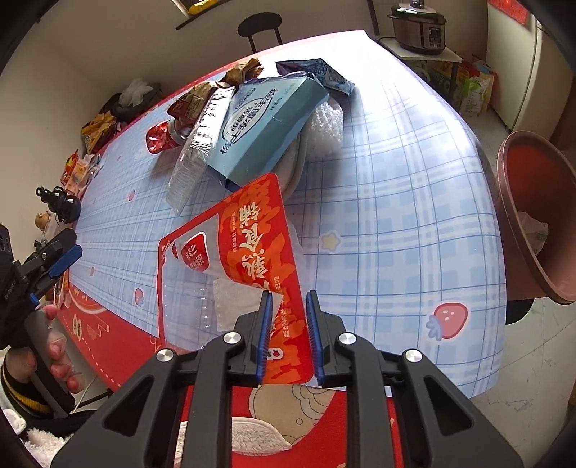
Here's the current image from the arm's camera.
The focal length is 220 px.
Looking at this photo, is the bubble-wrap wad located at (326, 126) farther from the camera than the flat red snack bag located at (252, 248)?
yes
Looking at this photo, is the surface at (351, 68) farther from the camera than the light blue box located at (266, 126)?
yes
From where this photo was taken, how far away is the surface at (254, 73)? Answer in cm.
Estimated at 25.8 centimetres.
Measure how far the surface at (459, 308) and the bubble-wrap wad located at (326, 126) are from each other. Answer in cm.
Around 18.9 centimetres, point to point.
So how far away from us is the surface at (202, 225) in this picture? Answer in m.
It's 0.159 metres away.
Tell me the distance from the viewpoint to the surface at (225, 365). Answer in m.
Roughly 0.061 metres from the viewpoint.
